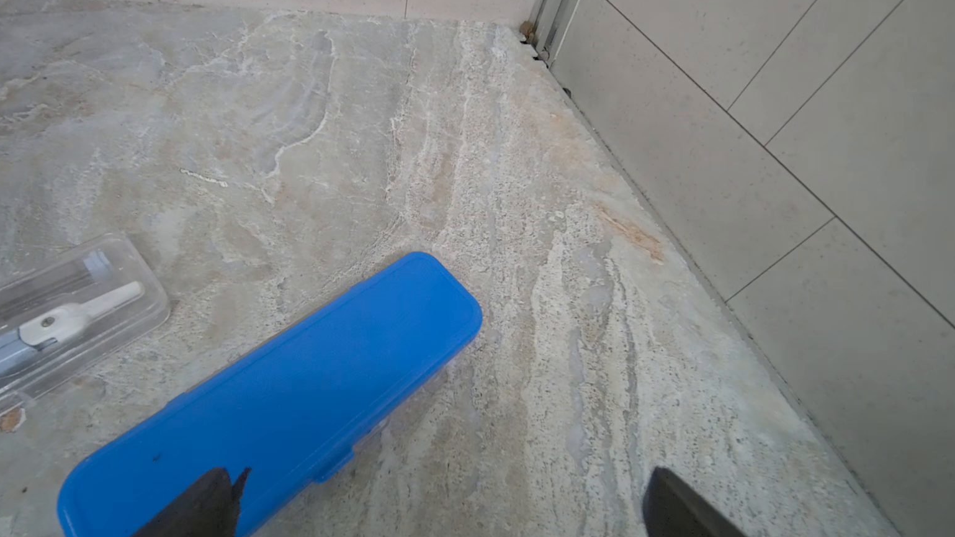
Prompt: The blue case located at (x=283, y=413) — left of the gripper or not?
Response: Yes.

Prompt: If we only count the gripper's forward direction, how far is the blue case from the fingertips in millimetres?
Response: About 47 millimeters.

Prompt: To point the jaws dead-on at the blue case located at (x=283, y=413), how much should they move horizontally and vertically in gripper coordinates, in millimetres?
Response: Left by 57 millimeters, down by 33 millimeters.

